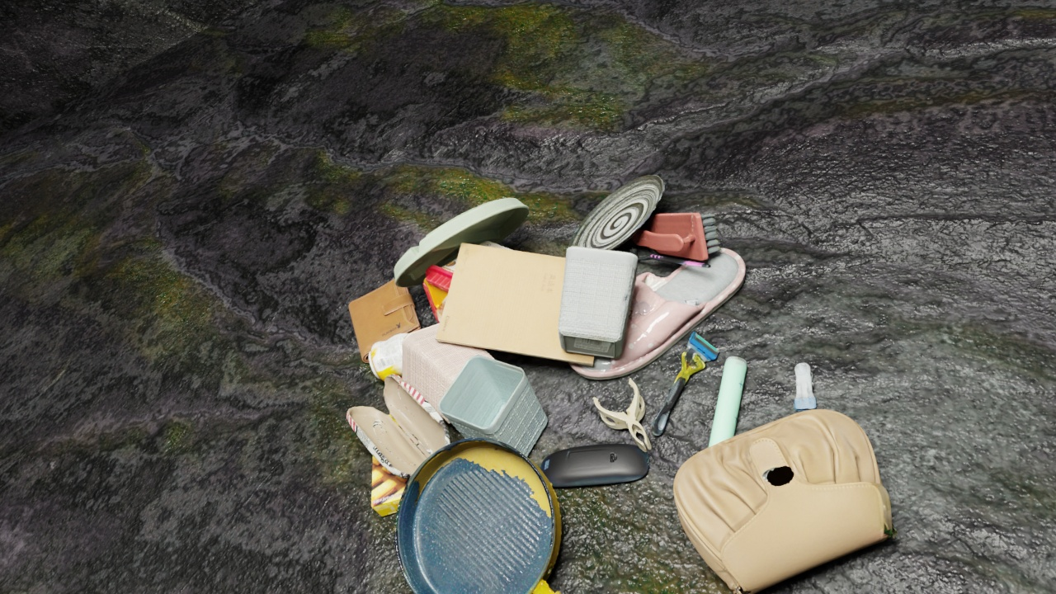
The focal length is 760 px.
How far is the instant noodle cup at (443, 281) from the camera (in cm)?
112.1
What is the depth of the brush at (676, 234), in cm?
105.2
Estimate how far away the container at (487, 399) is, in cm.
95.0
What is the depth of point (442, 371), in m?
0.98
